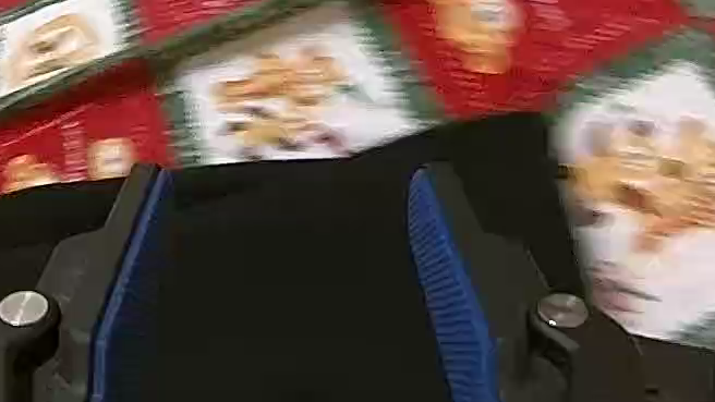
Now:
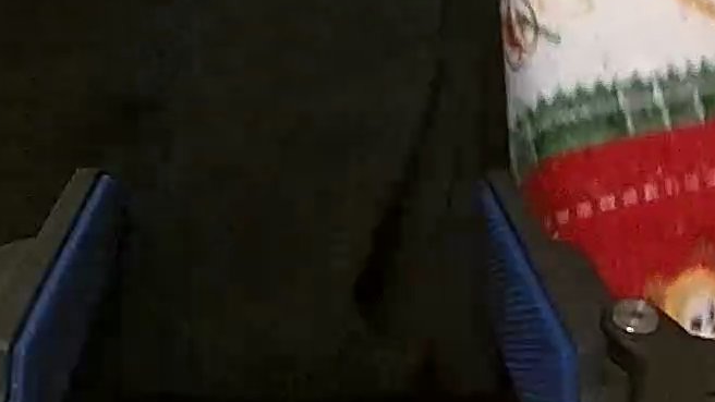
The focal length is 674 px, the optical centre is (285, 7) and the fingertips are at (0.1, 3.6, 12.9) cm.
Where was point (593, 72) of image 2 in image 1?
[684, 316]
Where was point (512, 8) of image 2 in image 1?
[608, 276]
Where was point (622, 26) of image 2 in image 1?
[699, 274]
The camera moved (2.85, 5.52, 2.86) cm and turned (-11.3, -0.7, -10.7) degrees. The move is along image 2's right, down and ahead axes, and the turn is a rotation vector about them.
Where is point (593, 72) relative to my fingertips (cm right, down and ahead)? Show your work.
In image 1: (684, 316)
Lens distortion: too large to triangulate
Estimated depth ≈ 11.8 cm
Right of the camera ≈ 5.9 cm
Down from the camera ≈ 1.2 cm
Offset = (right, down, depth) − fingertips = (5.9, 1.2, 11.8) − (0.1, 3.6, 12.9) = (5.8, -2.4, -1.1) cm
Between the fingers? no
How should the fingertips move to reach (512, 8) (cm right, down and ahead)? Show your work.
In image 1: (608, 276)
Lens distortion: too large to triangulate
Estimated depth ≈ 13.2 cm
Right of the camera ≈ 4.6 cm
Down from the camera ≈ 0.0 cm
Offset = (right, down, depth) − fingertips = (4.6, 0.0, 13.2) − (0.1, 3.6, 12.9) = (4.5, -3.6, 0.3) cm
Between the fingers? no
